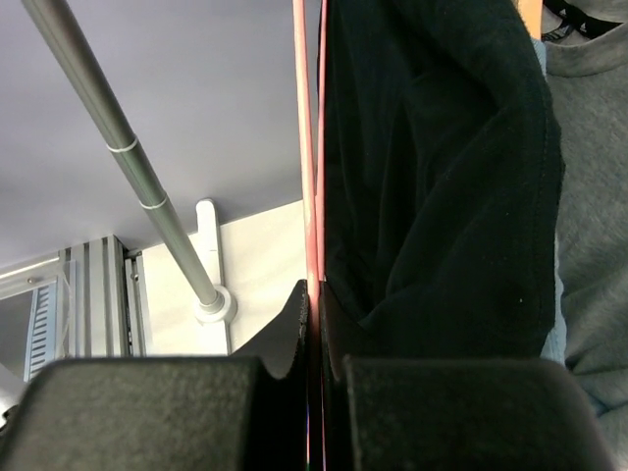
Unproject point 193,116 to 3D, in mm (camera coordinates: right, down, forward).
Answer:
(-162, -161, 498)

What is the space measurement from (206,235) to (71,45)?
40.3 centimetres

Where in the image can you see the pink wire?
(311, 177)

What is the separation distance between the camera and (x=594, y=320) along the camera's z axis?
230 mm

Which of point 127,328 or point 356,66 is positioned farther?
point 127,328

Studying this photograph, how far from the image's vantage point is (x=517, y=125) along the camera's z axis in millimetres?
117

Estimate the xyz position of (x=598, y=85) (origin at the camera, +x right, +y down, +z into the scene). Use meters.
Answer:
(0.160, -0.088, 0.217)

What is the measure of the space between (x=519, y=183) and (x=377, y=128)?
0.593ft

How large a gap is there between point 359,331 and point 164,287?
0.536 metres

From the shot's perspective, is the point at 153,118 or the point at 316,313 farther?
the point at 153,118

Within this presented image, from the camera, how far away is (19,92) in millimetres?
405

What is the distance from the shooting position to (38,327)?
54.8 centimetres

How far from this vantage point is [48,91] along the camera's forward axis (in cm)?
41.4

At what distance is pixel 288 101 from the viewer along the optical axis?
52.8 centimetres

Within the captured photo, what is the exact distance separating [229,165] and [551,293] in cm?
52.5

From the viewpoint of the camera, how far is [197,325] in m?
0.537

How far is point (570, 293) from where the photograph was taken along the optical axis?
0.831ft

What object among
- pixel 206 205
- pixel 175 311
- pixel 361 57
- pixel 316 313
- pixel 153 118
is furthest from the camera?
pixel 206 205
